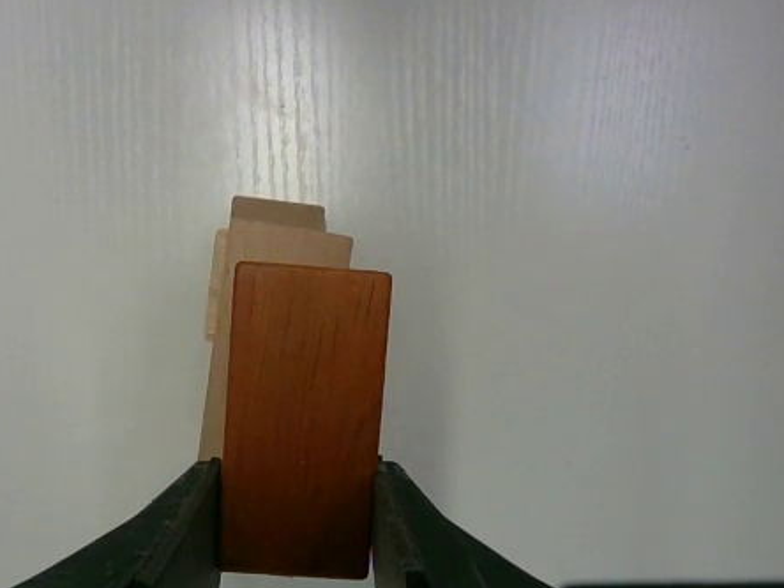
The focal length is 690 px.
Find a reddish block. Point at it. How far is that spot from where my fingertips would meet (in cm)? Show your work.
Where the fingertips would meet: at (296, 477), depth: about 14.9 cm
Reddish block: at (306, 417), depth: about 13.1 cm
Ahead = object depth - fingertip depth = 13.1 - 14.9 = -1.8 cm
Right of the fingertips: about 0.3 cm
Down from the fingertips: about -1.3 cm
Straight-line distance = sqrt(ahead^2 + right^2 + down^2) = sqrt((-1.8)^2 + 0.3^2 + (-1.3)^2) = 2.2 cm
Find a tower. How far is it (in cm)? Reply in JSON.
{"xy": [278, 232], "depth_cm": 16.6}
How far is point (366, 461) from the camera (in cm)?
13.2
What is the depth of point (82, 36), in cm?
23.7
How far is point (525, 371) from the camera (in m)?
0.263
